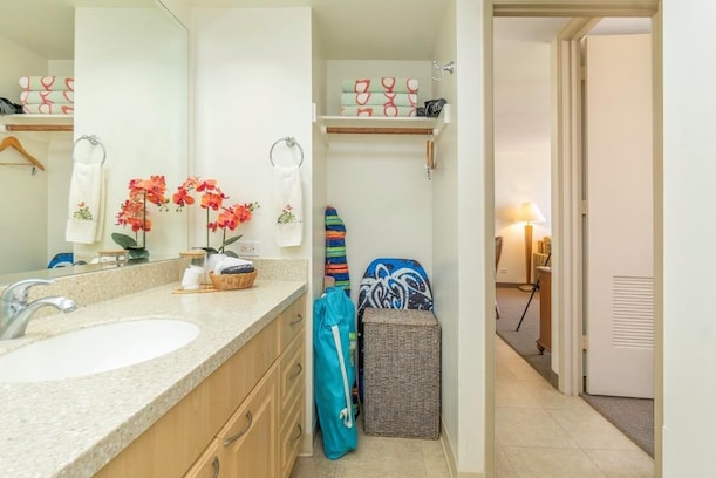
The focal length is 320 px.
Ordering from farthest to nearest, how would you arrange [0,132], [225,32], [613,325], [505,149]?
1. [505,149]
2. [613,325]
3. [225,32]
4. [0,132]

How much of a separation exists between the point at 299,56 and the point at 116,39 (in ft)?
2.71

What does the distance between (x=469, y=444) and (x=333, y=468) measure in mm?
681

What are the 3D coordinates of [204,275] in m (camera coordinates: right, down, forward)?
(-0.72, 0.17, 1.51)

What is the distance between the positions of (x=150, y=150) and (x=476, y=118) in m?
1.54

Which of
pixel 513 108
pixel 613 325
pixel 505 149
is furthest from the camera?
pixel 505 149

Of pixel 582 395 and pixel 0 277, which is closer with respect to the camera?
pixel 0 277

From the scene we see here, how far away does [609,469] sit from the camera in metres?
1.60

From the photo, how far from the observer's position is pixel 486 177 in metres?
1.45

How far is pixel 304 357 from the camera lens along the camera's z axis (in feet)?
5.53

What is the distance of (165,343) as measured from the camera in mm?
992

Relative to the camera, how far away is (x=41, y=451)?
40 cm

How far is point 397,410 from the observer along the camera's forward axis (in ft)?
6.04

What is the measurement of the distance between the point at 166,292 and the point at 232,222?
432 millimetres

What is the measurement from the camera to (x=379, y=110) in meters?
2.01

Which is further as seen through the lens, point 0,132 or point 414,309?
point 414,309

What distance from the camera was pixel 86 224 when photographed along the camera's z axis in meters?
1.21

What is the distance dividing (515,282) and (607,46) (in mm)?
5327

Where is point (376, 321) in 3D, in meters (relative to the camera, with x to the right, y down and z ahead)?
(0.11, 0.48, 1.87)

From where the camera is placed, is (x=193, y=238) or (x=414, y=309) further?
(x=414, y=309)

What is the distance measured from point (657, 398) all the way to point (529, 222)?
18.4 ft

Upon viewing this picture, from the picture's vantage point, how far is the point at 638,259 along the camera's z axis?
2205mm

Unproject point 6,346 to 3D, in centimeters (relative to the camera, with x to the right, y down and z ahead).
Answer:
(-82, 25, 75)
